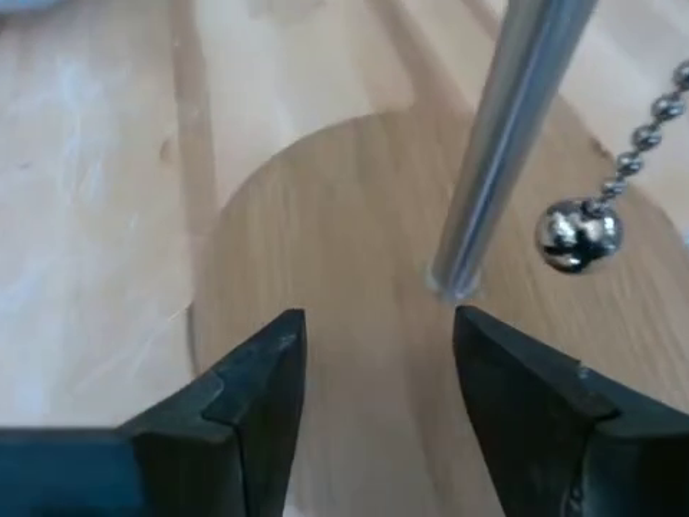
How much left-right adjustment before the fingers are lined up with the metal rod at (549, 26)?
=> 0.020m right
